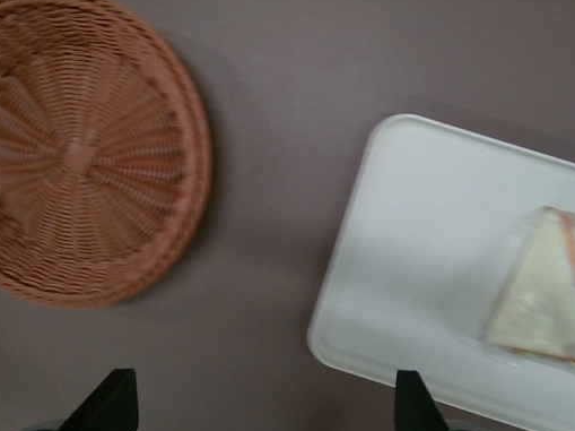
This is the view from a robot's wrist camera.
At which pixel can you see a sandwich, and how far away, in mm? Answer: column 554, row 290, 416 mm
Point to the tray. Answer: column 424, row 241
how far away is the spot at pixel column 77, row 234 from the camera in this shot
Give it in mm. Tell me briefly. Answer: The depth of the spot at pixel column 77, row 234 is 465 mm.
